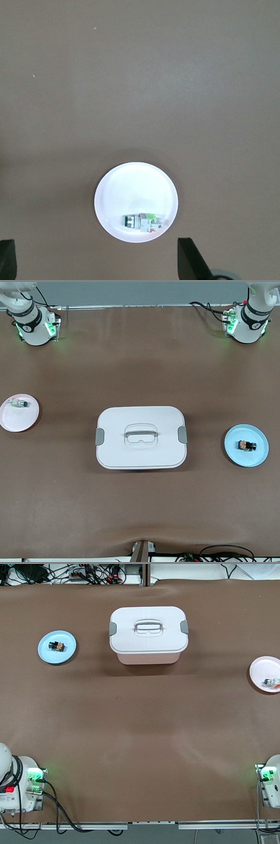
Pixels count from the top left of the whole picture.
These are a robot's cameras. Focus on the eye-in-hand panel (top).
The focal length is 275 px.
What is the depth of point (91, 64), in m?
0.589
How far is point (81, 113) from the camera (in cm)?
60.2
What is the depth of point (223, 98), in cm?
58.7
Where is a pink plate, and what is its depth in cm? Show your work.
Position in the image: (120, 192)
Edge pixels: (93, 202), (178, 202)
Apparent span = 178 - 93 = 85 px
Actual span ≈ 18.6 cm
Depth = focal length · actual span / apparent span = 275 · 18.6 / 85 = 60.2 cm
